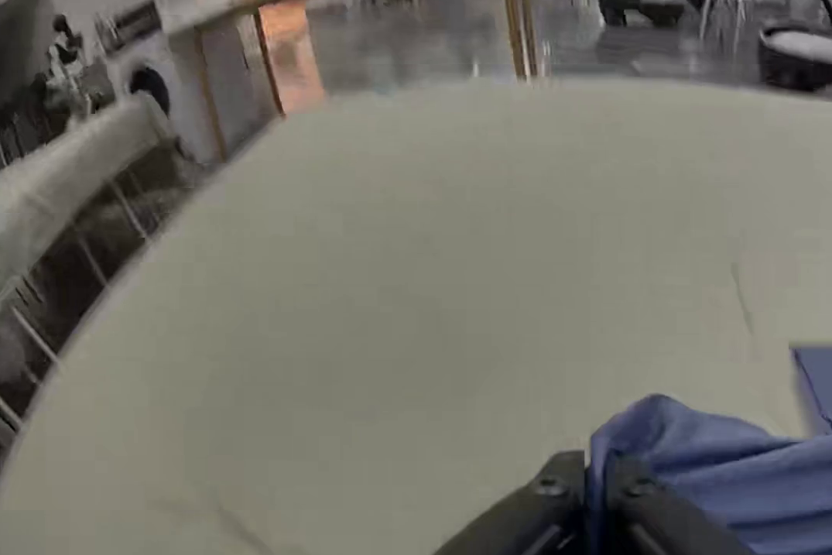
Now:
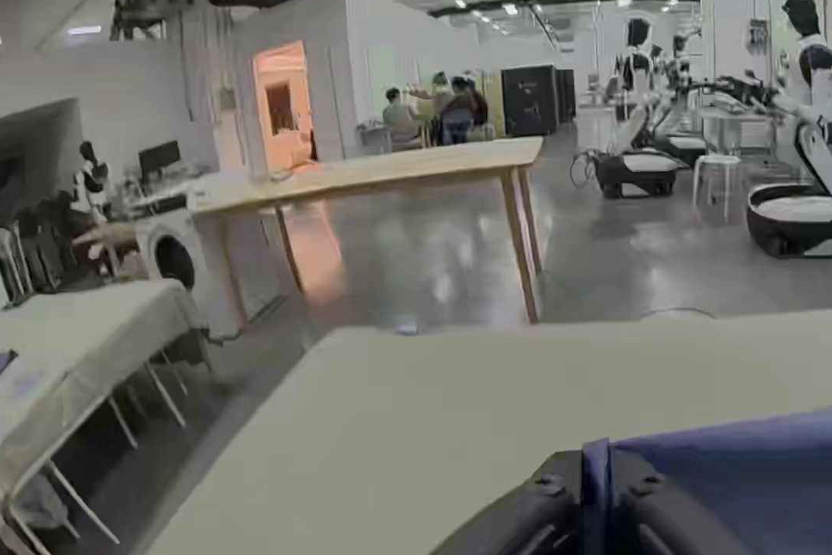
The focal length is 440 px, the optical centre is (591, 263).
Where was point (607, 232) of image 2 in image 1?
[608, 56]
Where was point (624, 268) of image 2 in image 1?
hidden
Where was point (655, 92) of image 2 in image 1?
out of view
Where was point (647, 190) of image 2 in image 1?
[652, 20]
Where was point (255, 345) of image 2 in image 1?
[231, 159]
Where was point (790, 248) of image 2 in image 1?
[800, 83]
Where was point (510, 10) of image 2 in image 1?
out of view
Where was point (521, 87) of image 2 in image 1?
out of view
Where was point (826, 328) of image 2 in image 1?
out of view
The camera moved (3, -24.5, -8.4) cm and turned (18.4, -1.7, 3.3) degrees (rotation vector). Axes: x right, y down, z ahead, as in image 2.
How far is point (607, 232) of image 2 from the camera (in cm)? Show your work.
Match in image 1: (608, 56)
Lens distortion: too large to triangulate
Depth by eye: about 314.2 cm
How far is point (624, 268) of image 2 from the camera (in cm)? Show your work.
Match in image 1: hidden, so can't triangulate
Depth by eye: about 255.1 cm
